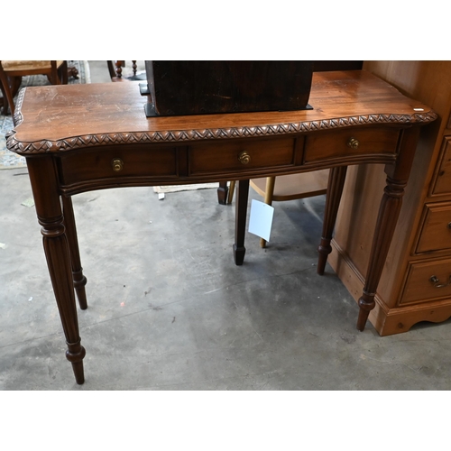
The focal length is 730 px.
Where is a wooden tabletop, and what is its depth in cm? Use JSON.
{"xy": [130, 121], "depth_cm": 202.8}
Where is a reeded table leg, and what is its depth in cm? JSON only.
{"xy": [58, 254], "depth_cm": 209.6}
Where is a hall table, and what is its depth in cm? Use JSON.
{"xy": [206, 153], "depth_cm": 205.7}
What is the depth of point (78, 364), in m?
2.379
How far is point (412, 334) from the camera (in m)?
2.691
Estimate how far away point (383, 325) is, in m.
2.648
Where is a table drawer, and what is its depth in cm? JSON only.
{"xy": [118, 164], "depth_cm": 200.3}
